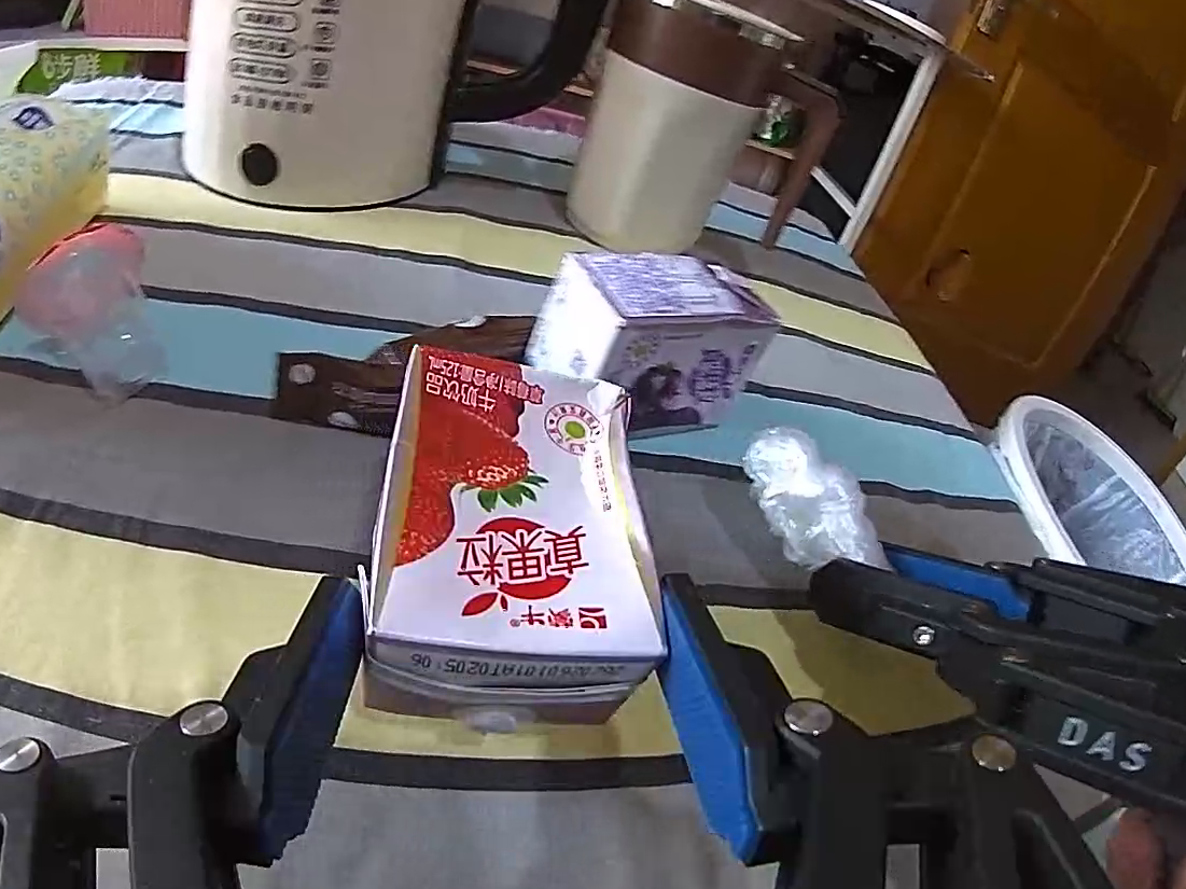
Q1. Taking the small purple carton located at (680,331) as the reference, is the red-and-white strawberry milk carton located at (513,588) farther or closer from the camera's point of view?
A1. closer

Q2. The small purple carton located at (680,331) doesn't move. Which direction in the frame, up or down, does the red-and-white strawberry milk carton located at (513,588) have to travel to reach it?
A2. up

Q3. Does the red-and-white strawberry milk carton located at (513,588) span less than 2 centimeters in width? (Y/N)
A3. N

